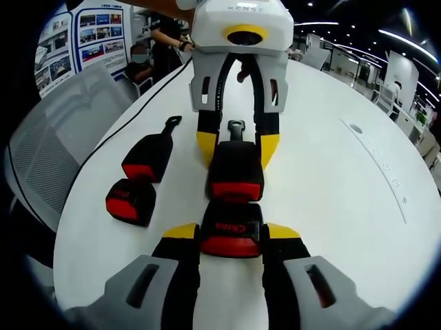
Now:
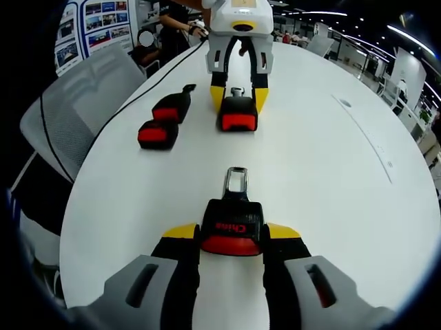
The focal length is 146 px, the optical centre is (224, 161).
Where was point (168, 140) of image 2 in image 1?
[141, 217]
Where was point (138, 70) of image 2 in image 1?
[122, 94]
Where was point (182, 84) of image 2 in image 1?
[165, 118]
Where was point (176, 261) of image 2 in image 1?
on the gripper
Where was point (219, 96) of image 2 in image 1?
[210, 146]
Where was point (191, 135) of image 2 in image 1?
[172, 203]
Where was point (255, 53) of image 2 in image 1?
[261, 82]
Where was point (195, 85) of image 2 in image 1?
[180, 118]
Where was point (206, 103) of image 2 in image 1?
[193, 148]
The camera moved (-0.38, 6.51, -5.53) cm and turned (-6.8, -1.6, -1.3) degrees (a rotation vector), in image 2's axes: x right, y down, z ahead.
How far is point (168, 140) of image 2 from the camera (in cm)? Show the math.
Same point in image 1: (141, 217)
Lens distortion: too large to triangulate
Estimated depth ≈ 17.8 cm
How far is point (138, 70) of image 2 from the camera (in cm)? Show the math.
Same point in image 1: (122, 94)
Lens distortion: too large to triangulate
Estimated depth ≈ 38.7 cm
